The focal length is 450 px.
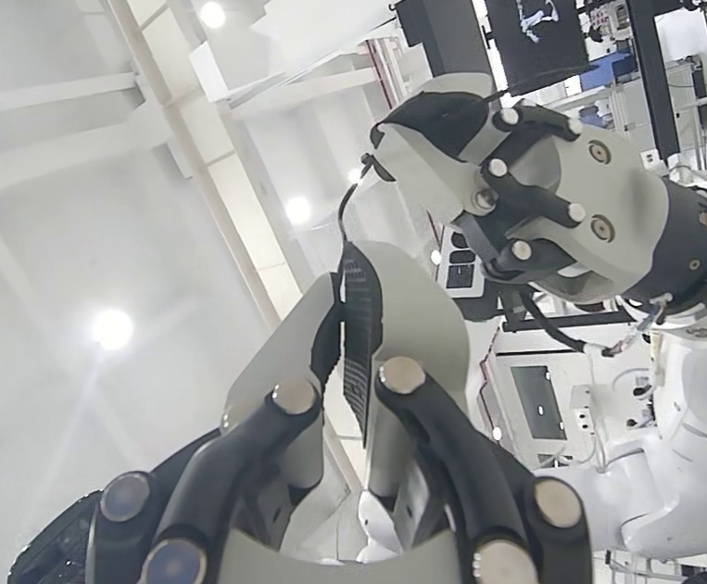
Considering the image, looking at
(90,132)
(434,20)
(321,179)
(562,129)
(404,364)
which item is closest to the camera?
(404,364)

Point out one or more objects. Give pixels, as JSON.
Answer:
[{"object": "zip tie", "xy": [343, 224]}]

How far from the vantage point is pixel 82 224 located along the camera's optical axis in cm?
271.5

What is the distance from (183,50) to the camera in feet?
9.16

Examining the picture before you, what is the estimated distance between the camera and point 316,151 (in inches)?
151.76

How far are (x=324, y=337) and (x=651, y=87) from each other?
831 millimetres

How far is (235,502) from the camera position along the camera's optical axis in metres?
0.07

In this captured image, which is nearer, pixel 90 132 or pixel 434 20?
pixel 434 20

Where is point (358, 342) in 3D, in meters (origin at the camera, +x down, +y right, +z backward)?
(0.013, 0.000, -0.109)

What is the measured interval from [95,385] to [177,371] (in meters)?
0.49

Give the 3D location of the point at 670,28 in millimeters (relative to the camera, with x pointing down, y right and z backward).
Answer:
(-1957, 2389, -3040)

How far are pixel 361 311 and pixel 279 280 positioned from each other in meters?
3.23

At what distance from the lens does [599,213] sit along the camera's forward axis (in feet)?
0.49

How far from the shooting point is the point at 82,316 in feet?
8.87

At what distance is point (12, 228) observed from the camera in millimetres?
2476

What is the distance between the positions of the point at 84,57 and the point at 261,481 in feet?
11.77

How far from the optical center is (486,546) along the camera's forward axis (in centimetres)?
6.3

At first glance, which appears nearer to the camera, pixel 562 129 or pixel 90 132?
pixel 562 129
